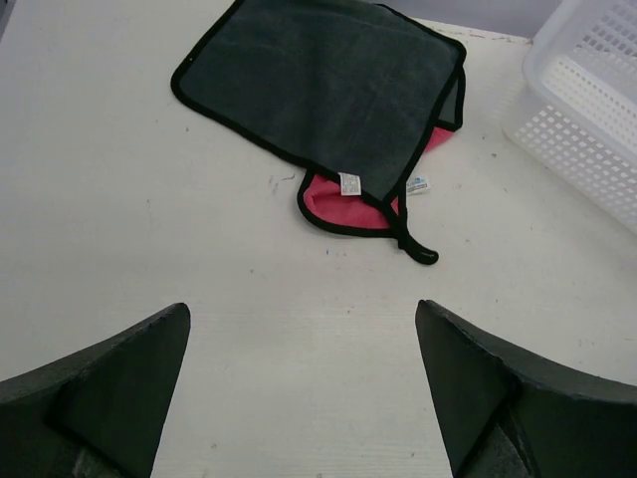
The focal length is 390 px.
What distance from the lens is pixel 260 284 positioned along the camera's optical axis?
14.65 inches

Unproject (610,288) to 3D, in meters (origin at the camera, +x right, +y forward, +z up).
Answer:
(0.329, 0.441, -0.053)

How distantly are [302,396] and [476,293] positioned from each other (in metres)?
0.209

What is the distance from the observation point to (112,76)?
0.417 m

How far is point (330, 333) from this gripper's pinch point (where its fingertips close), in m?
0.229

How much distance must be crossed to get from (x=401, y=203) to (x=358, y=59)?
0.192 metres

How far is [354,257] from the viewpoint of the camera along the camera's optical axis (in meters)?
0.398

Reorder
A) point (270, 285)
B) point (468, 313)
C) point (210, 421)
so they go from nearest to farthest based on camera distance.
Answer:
point (210, 421) < point (270, 285) < point (468, 313)

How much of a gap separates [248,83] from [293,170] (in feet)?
0.395

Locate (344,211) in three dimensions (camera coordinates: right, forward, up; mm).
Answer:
(21, 400, 32)

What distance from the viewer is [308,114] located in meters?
0.438

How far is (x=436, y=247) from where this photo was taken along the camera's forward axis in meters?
0.418

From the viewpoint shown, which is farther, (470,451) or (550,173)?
(550,173)

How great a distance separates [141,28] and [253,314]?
0.355 metres

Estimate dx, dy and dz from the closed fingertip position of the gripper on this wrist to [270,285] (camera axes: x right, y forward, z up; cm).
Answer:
(-4.4, 22.5, -1.7)

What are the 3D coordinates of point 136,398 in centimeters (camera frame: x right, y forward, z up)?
(-5.0, 10.3, -4.2)

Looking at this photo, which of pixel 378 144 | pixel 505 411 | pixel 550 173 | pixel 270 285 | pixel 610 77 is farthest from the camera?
pixel 610 77

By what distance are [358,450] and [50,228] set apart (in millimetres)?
346

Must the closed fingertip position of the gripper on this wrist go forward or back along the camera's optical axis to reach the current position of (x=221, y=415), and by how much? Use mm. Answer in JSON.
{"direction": "forward", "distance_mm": 182}

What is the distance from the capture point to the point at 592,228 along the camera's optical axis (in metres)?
0.463

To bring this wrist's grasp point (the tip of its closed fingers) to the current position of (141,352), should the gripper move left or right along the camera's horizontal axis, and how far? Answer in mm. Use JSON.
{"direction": "left", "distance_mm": 42}

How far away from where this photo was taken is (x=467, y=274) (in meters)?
0.414

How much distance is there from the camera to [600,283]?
441mm

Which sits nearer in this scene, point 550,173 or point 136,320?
point 136,320

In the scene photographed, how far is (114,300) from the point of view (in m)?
0.345

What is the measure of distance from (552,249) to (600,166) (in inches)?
3.96

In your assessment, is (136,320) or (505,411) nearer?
(505,411)
